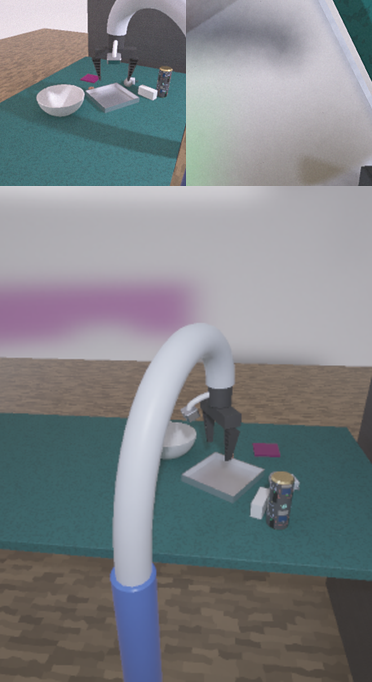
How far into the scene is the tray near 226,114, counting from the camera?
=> 21.8 cm
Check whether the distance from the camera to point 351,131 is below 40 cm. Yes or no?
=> yes
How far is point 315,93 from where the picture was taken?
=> 22.1 cm
